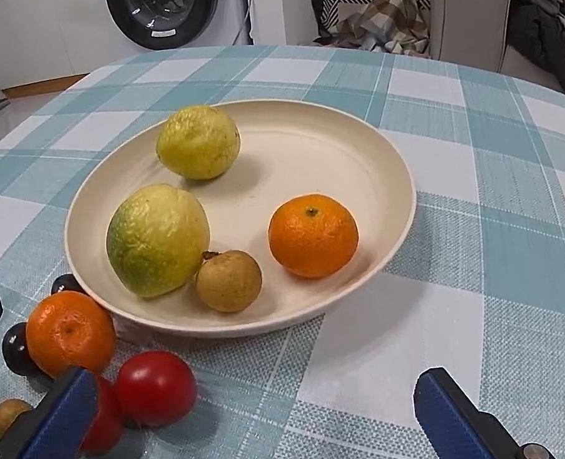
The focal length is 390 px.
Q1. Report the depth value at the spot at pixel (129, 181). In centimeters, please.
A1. 25.3 centimeters.

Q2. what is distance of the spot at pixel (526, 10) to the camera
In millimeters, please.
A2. 759 millimeters.

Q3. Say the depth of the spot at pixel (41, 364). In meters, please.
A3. 0.133 meters.

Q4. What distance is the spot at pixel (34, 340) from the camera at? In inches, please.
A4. 5.3 inches.

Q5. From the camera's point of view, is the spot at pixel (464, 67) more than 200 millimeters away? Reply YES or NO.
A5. YES.

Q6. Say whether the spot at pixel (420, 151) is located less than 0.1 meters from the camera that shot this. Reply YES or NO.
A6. NO.

